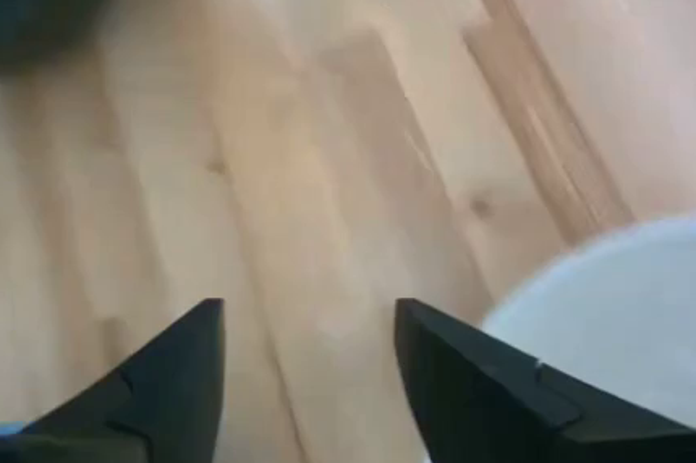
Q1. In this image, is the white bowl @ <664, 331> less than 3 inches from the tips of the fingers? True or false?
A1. false

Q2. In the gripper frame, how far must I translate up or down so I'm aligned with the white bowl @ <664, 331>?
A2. down: 1.6 inches

